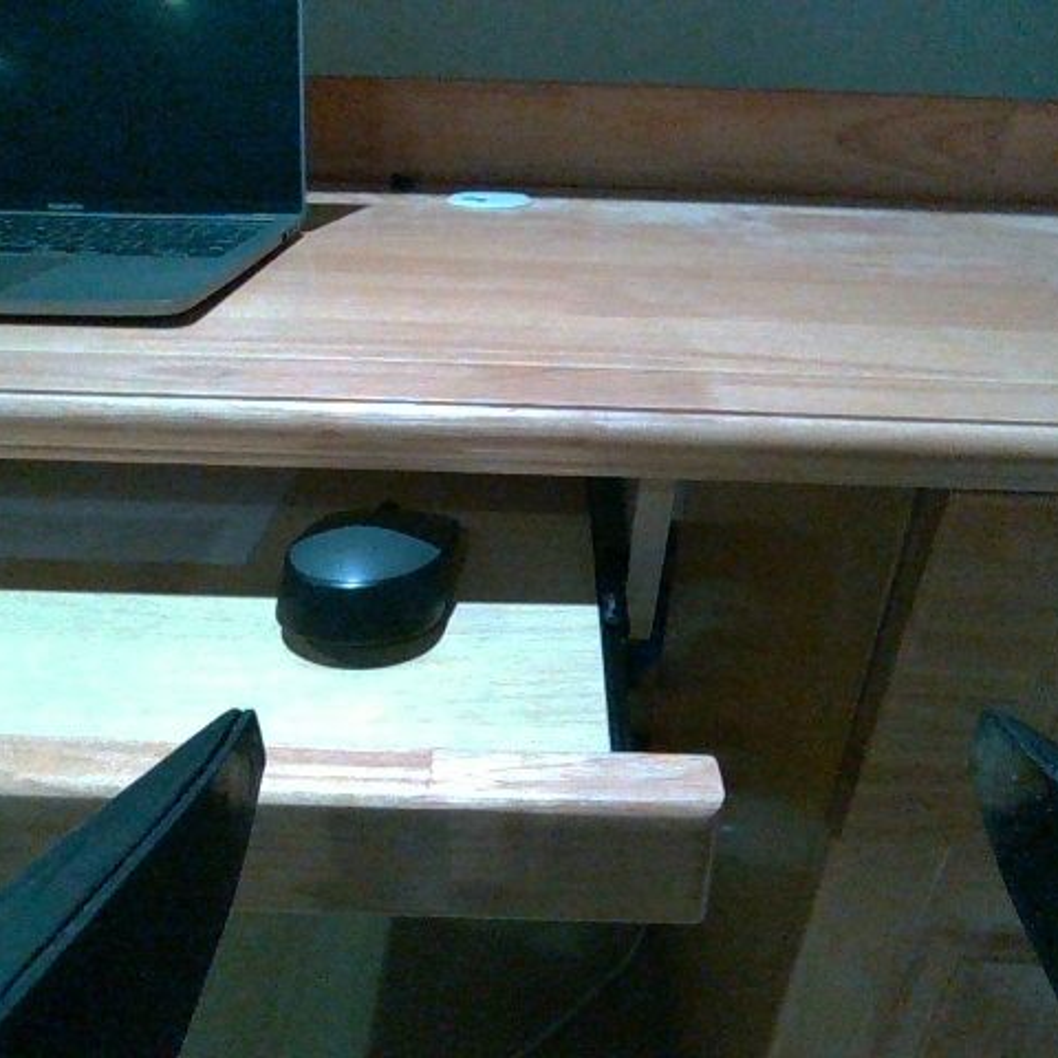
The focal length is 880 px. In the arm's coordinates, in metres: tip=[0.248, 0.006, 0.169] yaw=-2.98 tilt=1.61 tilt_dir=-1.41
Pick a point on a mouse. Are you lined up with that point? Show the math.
Mouse: pixel (373, 583)
Spot straight below the gripper: (589, 984)
Offset right in the image ~ -0.061 m
Offset up in the image ~ 0.177 m
Image right, in the arm's axes = (cos(yaw), sin(yaw)) = (cos(-2.98), sin(-2.98)) = (-0.987, -0.161)
Image up, in the arm's axes = (-sin(yaw), cos(yaw)) = (0.161, -0.987)
Move = offset right * image right + offset up * image up = -0.061 * (-0.987, -0.161) + 0.177 * (0.161, -0.987) = (0.089, -0.165) m
New position = tip + move = (0.248, 0.006) + (0.089, -0.165) = (0.337, -0.159) m
Length of the move = sqrt(0.089**2 + (-0.165)**2) = 0.187 m
Lined up (within 0.02 m)? 0.187 >= 0.02, so no
